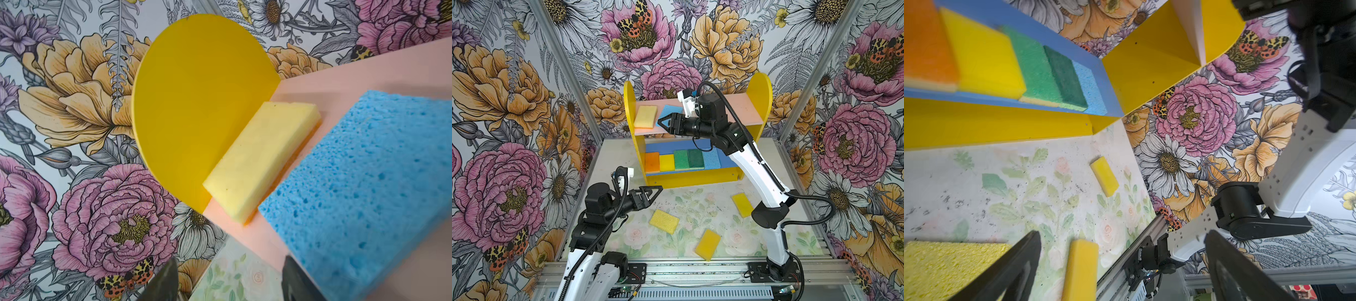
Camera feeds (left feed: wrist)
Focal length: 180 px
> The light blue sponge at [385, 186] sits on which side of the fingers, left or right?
right
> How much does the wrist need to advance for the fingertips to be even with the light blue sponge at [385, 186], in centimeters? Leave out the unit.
2
